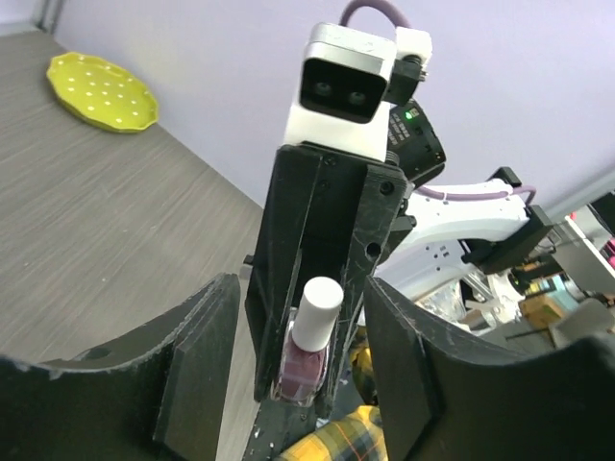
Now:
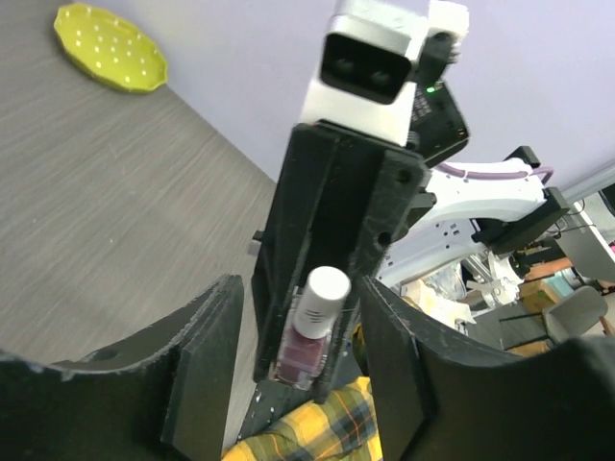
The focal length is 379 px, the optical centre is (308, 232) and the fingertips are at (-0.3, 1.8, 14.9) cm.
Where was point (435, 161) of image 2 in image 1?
[416, 184]
